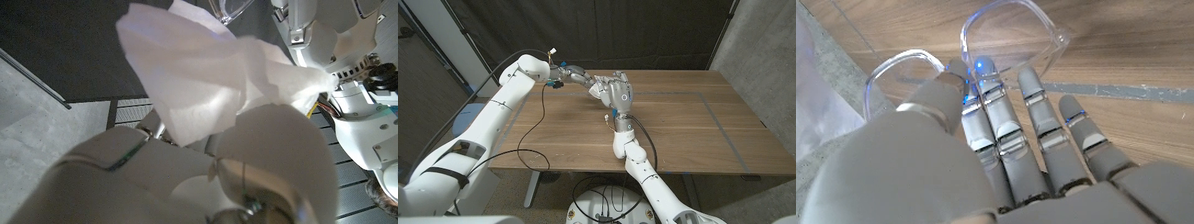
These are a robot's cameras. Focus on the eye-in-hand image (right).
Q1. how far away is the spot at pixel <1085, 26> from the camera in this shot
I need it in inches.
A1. Roughly 11.0 in.

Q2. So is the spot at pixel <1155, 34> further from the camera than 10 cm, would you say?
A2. Yep.

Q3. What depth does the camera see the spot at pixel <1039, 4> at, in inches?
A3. Roughly 11.7 in.

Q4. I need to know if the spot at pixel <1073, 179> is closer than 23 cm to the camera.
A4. Yep.

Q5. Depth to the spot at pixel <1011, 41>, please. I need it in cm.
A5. Roughly 35.7 cm.

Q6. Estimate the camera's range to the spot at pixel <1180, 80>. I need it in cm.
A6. Roughly 25.5 cm.

